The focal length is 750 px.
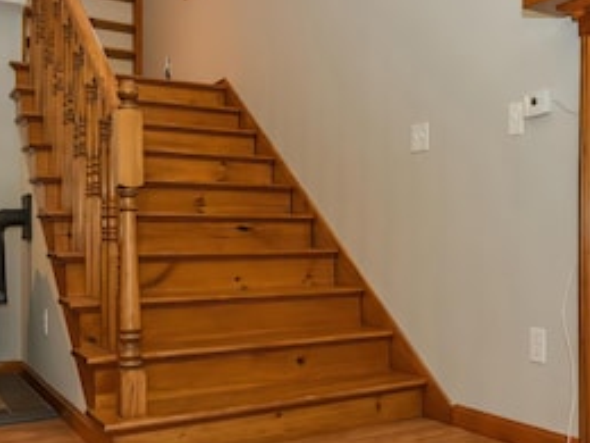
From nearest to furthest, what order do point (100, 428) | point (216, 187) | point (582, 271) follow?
1. point (582, 271)
2. point (100, 428)
3. point (216, 187)

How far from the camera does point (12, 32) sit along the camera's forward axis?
180 inches

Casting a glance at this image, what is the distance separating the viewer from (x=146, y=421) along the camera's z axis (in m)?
2.54

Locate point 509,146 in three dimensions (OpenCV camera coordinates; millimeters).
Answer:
(752, -263, 2536)

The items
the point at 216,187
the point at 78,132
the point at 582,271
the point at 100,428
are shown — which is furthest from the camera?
the point at 216,187

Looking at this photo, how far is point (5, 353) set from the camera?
4.44 m

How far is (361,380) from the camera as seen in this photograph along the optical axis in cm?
303

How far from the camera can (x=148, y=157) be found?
13.3 ft

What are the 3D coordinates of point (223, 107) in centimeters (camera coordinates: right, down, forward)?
(-43, -72, 490)

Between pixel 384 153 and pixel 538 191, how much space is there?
99 cm

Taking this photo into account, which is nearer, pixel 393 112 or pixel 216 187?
pixel 393 112

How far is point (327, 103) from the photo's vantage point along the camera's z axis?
3.79m

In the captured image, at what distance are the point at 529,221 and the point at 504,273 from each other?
0.74ft

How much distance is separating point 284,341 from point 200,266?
0.58 meters

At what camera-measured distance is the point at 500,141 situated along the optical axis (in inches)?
102

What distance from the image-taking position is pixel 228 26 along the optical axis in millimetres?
5075

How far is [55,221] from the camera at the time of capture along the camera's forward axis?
3474 mm

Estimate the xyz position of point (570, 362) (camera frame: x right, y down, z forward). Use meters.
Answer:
(0.88, 0.45, 2.28)

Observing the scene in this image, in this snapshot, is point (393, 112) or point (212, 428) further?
point (393, 112)

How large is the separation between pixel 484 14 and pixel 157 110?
97.3 inches

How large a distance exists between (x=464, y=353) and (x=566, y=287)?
0.60 m

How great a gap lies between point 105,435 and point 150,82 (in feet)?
9.01

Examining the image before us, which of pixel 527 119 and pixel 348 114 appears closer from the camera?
pixel 527 119
